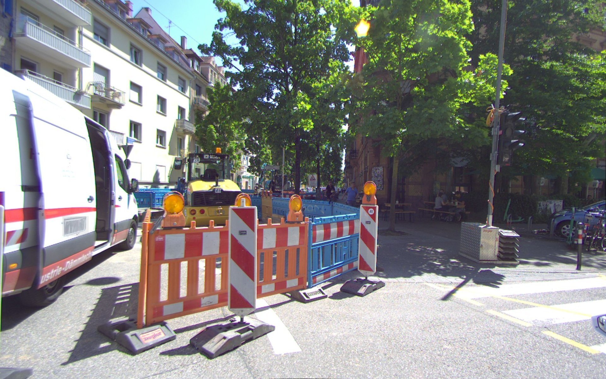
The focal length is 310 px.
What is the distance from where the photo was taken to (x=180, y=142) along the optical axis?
114 ft

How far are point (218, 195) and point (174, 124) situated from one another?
27815mm

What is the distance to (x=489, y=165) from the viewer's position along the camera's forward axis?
12854 mm

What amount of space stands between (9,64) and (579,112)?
51.2 ft

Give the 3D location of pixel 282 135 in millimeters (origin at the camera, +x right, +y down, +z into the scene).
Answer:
(-1267, -3069, 17610)

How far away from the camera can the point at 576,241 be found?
8.94 metres

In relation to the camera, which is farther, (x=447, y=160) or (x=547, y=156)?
(x=447, y=160)

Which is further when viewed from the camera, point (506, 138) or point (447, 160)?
point (447, 160)

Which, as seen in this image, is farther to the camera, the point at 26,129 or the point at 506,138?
the point at 506,138

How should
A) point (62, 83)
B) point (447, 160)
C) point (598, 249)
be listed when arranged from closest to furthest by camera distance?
point (62, 83), point (598, 249), point (447, 160)

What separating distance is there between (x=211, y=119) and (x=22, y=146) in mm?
34812

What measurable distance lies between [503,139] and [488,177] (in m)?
8.73

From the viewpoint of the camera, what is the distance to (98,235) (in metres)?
4.16

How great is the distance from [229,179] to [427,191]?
1270cm

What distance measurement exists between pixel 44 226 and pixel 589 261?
9942 millimetres

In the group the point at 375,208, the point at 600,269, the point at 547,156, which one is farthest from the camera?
the point at 547,156

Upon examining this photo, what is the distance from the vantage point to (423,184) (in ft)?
59.4

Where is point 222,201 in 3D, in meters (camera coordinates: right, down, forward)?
(-2.34, 0.27, 8.78)

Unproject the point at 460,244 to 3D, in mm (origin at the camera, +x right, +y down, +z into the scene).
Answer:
(4199, 1368, 8426)

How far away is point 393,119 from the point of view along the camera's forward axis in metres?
8.58

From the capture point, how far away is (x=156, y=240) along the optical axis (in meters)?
8.16

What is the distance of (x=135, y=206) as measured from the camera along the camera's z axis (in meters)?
6.39

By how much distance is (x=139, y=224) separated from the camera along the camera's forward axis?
686 centimetres
